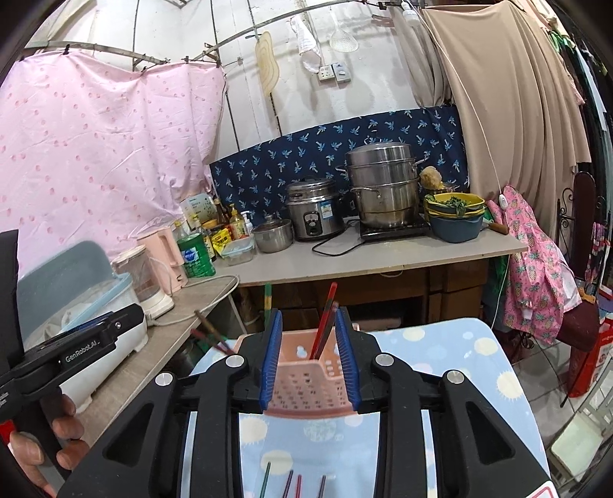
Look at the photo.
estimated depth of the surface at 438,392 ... 6 cm
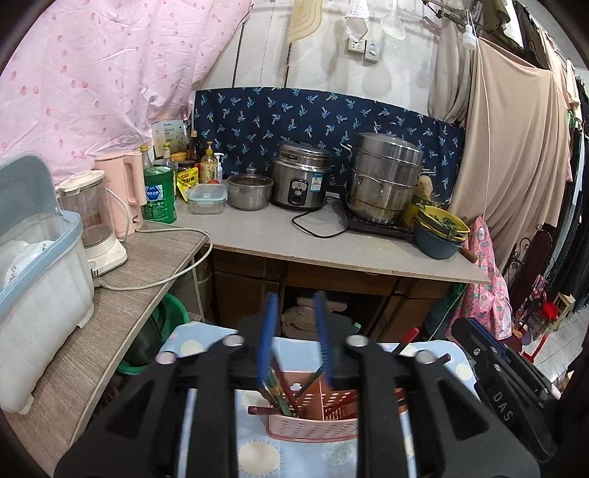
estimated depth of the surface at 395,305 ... 88 cm
